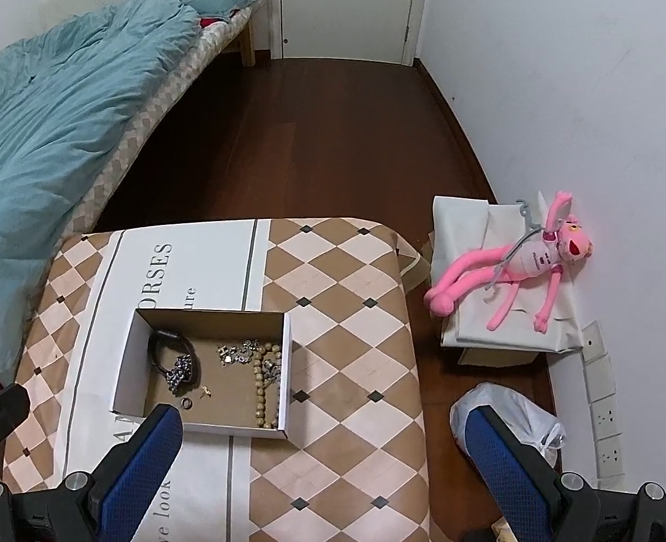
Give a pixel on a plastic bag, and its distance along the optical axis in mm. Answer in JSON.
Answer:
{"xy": [520, 421], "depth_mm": 606}

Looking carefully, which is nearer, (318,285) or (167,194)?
(318,285)

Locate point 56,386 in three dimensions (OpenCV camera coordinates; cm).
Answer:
(-37.1, 14.2, 32.7)

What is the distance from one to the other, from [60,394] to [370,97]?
5.860 feet

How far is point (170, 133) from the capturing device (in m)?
1.389

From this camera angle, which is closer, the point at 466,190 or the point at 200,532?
the point at 200,532

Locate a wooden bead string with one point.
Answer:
[265,394]

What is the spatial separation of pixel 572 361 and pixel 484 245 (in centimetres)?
37.1

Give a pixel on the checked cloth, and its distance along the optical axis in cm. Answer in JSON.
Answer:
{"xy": [352, 432], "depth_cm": 33.5}

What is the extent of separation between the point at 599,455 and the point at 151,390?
0.845 m

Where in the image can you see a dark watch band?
(167,345)

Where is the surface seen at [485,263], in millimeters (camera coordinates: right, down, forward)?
(371, -25, 777)

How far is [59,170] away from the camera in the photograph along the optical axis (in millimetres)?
445

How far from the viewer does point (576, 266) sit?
2.194ft

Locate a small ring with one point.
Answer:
(186, 403)

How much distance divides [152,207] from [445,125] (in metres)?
1.374

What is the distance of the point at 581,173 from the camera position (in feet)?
2.083

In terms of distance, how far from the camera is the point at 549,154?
76.1 centimetres

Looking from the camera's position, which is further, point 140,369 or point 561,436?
point 561,436

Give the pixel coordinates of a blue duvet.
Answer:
(20,144)

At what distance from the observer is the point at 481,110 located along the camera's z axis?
116.6cm

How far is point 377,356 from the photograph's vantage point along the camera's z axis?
0.386 metres

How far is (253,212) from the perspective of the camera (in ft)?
3.647
